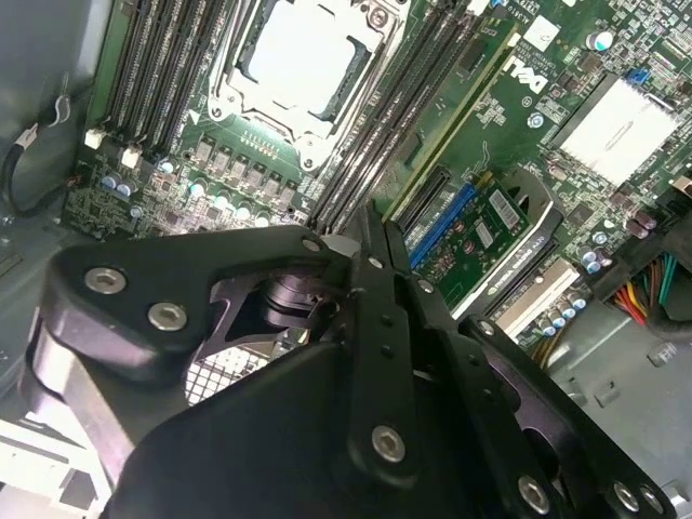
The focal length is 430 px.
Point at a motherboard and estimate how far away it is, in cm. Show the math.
Pixel: (517, 130)
Edge pixels: (76, 173), (683, 173)
Span in pixels = 683 − 76 = 607 px
Physical span ≈ 34.9 cm
Distance from the camera = focal length × physical span ÷ span in pixels = 430 × 34.9 ÷ 607 = 24.7 cm
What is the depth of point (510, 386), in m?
0.11
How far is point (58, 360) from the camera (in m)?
0.07
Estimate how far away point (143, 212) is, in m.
0.26
